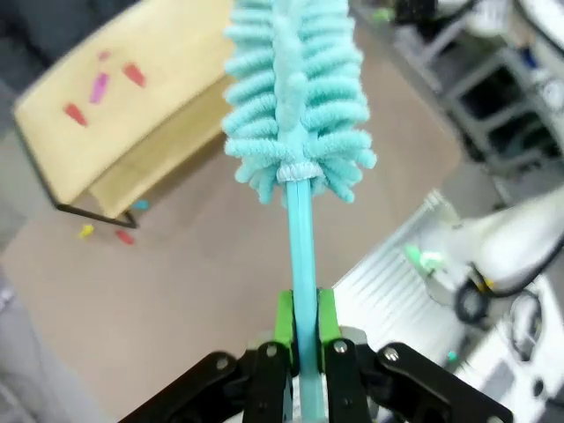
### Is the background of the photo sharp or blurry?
The background is blurry.

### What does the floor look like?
Plain brownish-beige floor

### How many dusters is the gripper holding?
One duster

### Between the shelf near [115, 115] and the table near [167, 66], what's the distance (centimeters)? Use a full sentence.
Going straight from the shelf near [115, 115] to the table near [167, 66] covers 9.6 centimeters.

